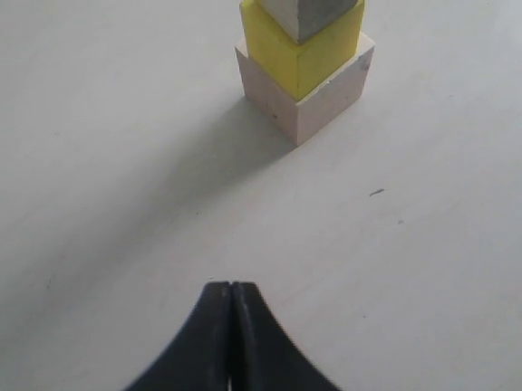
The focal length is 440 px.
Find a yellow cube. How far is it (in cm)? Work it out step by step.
Position in the image: (297, 67)
Endpoints: (247, 50), (355, 50)
Span in the image = 355 - 247 = 108 px
Real span ≈ 8.1 cm
Depth = focal length * real span / span in the image = 440 * 8.1 / 108 = 33.0 cm
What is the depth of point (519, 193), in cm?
37.7
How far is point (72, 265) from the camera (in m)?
0.412
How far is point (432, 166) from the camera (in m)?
0.394
